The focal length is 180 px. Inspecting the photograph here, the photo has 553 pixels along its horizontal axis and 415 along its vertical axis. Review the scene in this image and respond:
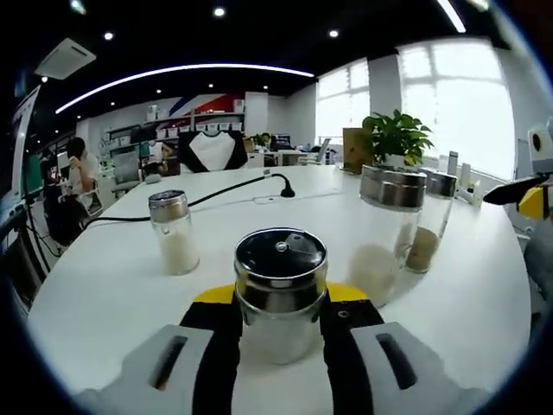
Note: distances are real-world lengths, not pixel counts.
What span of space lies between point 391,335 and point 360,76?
11.998ft

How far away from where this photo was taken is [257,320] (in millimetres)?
78

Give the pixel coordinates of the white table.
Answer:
[485,294]

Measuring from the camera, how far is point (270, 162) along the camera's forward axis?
3.867 metres

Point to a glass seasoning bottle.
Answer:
(281, 322)

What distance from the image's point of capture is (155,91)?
10.810 ft

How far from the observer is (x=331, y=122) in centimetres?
355.3

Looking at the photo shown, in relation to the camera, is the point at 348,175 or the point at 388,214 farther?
the point at 348,175

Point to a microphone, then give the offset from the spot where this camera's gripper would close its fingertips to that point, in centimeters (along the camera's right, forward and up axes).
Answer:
(288,191), offset (1.6, 33.1, 8.5)

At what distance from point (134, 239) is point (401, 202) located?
35.5cm

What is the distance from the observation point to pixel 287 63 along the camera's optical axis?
315.7 cm

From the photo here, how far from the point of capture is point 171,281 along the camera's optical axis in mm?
158

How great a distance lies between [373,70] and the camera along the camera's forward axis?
6.909 ft

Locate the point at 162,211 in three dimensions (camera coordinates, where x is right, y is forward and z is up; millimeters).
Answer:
(-116, 148, -6)

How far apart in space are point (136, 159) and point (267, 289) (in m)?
3.433

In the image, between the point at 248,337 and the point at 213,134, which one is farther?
the point at 213,134

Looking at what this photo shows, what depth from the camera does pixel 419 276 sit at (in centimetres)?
16.0

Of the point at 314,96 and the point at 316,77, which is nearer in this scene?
the point at 316,77

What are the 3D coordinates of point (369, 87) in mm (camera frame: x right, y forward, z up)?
(1454, 2323, 1967)

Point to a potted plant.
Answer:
(393,138)

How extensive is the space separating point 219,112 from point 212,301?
509.4 centimetres
